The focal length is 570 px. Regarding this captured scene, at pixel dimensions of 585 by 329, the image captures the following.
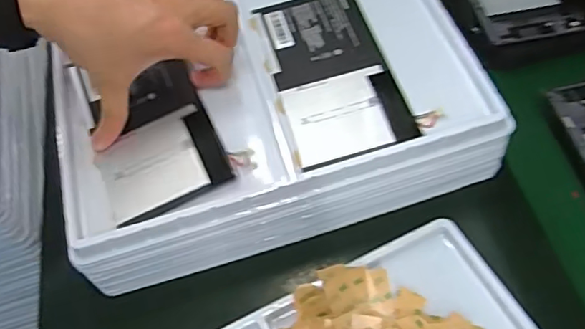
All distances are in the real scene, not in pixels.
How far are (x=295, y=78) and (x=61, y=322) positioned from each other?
0.260m

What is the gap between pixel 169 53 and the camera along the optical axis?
0.402m

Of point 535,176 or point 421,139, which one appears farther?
point 535,176

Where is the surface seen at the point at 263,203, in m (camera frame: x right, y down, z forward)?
(-0.020, 0.028, 0.397)

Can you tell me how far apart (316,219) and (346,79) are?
11.2cm

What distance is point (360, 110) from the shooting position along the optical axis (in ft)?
1.408

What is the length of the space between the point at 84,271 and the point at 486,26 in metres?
0.414

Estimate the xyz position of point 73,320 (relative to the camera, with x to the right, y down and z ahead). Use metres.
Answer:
(-0.167, 0.119, 0.432)

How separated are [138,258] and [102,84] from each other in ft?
0.417

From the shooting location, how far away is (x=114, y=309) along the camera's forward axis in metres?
0.438

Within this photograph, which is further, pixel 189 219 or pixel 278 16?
pixel 278 16

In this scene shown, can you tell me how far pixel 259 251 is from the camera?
0.448 metres

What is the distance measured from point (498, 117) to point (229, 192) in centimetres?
19.9

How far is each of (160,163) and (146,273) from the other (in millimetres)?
84

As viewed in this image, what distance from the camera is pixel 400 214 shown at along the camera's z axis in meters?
0.458

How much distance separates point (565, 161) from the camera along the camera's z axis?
0.469 m

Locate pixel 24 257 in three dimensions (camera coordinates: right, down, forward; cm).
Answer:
(-24.9, 8.6, 52.6)

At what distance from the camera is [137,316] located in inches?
17.20

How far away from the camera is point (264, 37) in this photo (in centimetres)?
48.2

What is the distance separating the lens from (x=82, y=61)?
0.389m

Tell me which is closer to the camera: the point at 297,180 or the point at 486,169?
the point at 297,180

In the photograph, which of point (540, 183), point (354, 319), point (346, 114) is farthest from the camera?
point (540, 183)

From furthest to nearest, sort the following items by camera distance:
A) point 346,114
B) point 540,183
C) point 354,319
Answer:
point 540,183
point 346,114
point 354,319
